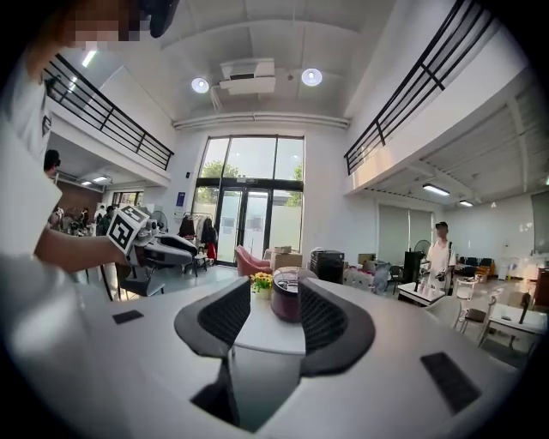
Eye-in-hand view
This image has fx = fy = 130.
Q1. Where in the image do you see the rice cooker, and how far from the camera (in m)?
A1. (287, 296), 0.53 metres

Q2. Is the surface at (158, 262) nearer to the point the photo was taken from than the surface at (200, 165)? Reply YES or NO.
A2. YES.

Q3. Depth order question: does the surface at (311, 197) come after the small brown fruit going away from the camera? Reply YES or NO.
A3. I don't see a small brown fruit.

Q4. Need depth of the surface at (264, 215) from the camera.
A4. About 3.80 metres.

